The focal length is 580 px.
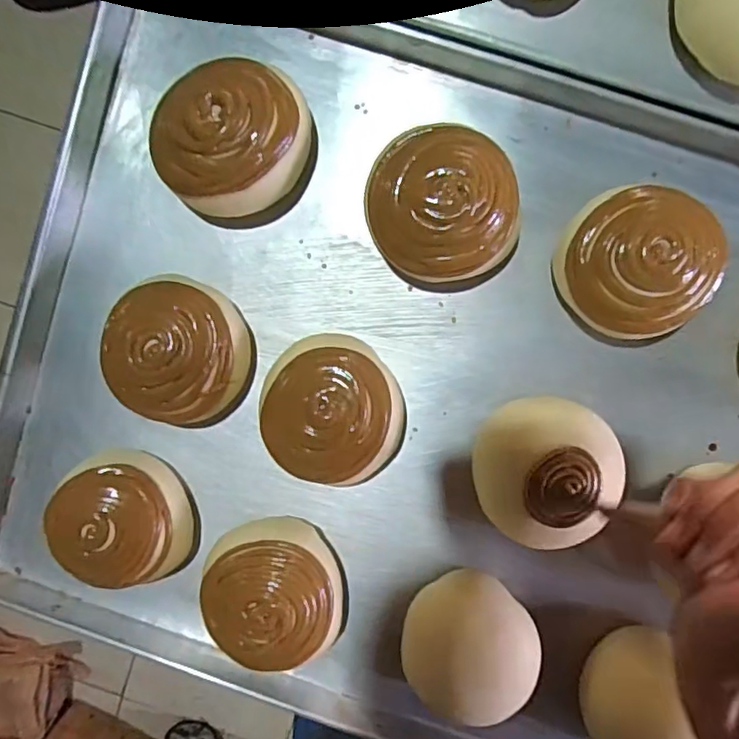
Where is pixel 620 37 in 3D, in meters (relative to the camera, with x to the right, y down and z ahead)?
(0.162, -0.214, 0.371)

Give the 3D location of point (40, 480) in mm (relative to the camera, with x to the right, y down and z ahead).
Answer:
(-247, 83, 433)

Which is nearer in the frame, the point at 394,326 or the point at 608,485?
the point at 608,485

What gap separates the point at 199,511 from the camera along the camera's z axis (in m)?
0.42

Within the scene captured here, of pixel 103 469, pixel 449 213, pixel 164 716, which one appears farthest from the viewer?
pixel 164 716

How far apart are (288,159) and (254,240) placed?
65 millimetres

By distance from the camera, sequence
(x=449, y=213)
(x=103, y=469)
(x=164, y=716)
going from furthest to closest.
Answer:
(x=164, y=716)
(x=103, y=469)
(x=449, y=213)

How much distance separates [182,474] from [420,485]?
0.17 metres

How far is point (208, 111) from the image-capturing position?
338mm

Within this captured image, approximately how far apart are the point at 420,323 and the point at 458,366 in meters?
0.04

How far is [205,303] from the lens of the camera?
364 mm

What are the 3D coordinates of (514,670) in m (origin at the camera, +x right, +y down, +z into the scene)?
(0.095, 0.197, 0.378)

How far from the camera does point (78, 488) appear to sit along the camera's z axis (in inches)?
14.73

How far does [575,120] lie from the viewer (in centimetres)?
37.5

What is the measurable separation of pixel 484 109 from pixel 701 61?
13.2cm

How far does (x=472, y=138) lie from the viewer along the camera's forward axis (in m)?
0.34

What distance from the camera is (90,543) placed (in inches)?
14.47

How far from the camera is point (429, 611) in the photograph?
1.239 feet

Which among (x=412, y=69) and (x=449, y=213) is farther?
(x=412, y=69)

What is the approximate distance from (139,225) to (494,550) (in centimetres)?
34.1

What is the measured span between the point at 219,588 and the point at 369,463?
12.9 centimetres

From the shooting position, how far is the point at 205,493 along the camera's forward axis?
420 millimetres

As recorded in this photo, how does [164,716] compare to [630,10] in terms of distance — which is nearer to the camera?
[630,10]
